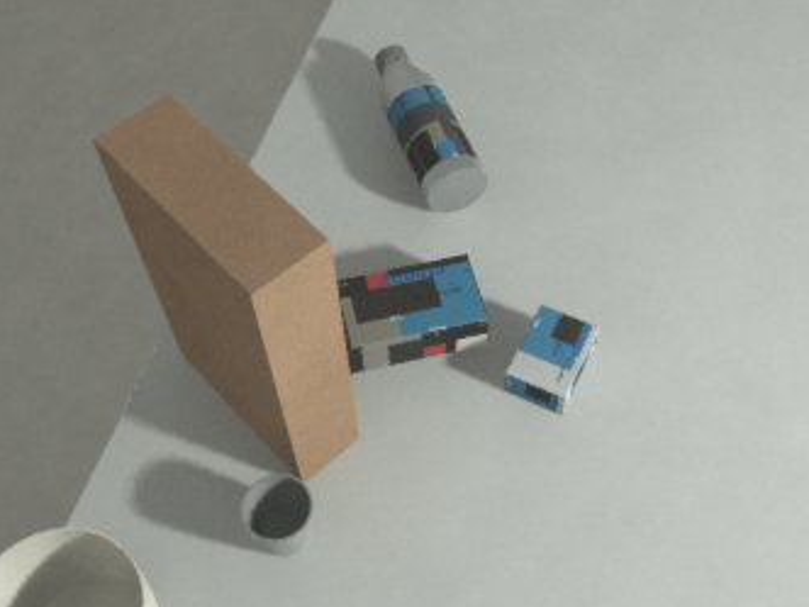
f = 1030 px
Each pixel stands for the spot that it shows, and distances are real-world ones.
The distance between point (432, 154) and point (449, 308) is 14.4cm.
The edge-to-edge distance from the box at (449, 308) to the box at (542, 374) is 2.8cm.
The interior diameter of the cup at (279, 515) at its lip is 4.5cm.
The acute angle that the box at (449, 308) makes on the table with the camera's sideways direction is 13°.
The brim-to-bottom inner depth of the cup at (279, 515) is 4.4cm.
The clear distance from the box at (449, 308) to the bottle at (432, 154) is 6.8cm.
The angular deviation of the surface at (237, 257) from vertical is 89°.
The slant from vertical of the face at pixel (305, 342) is 0°.
